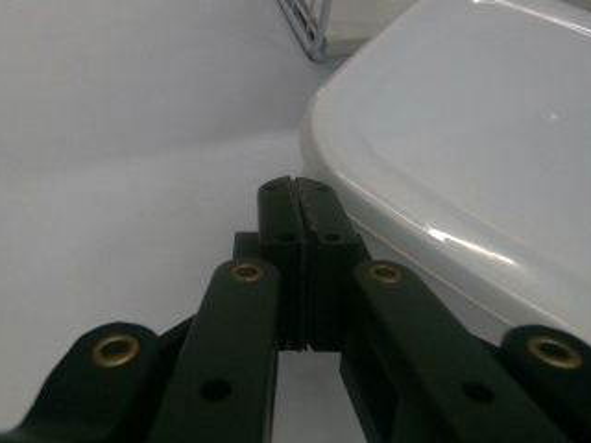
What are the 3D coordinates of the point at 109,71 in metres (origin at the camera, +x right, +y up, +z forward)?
(-0.093, 0.076, 0.194)

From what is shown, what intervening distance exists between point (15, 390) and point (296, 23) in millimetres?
220

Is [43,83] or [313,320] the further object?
[43,83]

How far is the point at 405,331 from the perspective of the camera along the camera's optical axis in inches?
2.51

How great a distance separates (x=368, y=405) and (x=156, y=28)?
0.220m

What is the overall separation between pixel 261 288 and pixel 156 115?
0.452 ft

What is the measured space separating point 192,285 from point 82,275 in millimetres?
40

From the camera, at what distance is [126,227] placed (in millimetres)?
149

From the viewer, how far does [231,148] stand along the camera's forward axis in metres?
0.178

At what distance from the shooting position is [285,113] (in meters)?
0.194

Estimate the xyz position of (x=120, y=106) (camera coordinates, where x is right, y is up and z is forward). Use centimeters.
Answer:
(-8.2, 5.4, 18.3)

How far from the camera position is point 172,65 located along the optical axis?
0.202 meters

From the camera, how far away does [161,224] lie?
153 millimetres

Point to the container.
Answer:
[510, 150]

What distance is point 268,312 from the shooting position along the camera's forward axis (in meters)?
0.068

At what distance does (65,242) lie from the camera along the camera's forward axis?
0.469 feet

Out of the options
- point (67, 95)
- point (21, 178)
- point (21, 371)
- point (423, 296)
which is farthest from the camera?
point (67, 95)

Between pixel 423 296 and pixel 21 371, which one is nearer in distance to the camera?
pixel 423 296
